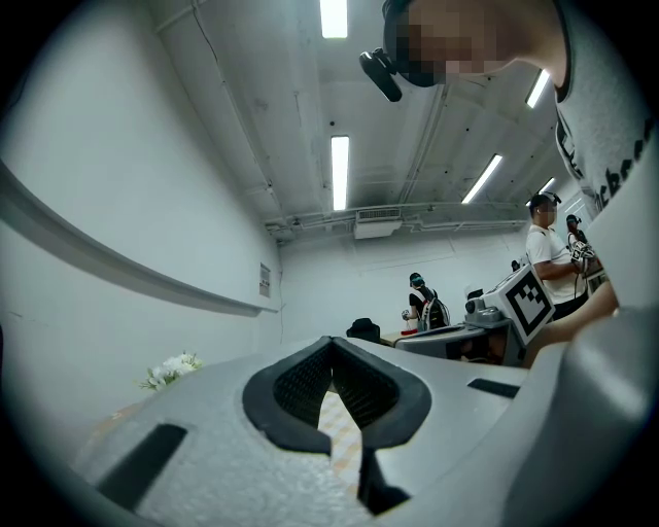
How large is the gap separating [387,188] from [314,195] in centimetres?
148.0

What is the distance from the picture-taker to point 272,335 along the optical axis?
257.4 cm

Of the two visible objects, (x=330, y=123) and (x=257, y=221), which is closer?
(x=330, y=123)

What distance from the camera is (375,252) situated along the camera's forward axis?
344.9 cm

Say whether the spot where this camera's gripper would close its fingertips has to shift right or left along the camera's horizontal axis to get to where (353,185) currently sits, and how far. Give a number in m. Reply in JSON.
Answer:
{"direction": "right", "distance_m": 0.437}

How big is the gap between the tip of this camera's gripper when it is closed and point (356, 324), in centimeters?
239.2

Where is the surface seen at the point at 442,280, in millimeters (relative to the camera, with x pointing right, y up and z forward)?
(2619, -444, 3161)

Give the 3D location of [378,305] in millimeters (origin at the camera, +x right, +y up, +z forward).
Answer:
(993, -899, 3048)

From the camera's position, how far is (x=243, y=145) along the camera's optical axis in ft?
4.895

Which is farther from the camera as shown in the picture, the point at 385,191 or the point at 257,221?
the point at 385,191

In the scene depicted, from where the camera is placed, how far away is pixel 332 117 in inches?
62.67

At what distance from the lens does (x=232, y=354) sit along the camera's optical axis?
153.8cm

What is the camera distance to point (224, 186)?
1.636 m

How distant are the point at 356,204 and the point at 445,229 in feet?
7.345

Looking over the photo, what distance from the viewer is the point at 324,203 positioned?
275.9cm

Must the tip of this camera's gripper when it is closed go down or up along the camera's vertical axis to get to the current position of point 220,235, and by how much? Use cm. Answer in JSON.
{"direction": "up", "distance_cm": 35.4}

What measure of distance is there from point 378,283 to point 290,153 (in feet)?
9.386

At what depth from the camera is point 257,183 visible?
2.058 meters

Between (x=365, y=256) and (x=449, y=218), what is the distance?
2.589 m

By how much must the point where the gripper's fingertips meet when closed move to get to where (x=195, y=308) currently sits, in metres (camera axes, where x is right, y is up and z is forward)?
(-1.301, -0.397, 1.074)

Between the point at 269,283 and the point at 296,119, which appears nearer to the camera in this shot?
the point at 296,119

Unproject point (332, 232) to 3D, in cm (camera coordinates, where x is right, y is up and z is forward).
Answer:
(5.0, 70.5, 366.7)

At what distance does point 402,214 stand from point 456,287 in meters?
2.193

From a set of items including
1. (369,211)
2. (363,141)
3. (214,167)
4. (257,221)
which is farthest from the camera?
(369,211)

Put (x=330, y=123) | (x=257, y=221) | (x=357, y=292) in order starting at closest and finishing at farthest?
(x=330, y=123) → (x=257, y=221) → (x=357, y=292)

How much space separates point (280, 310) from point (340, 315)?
48.43 inches

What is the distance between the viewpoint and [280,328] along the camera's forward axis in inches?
114.21
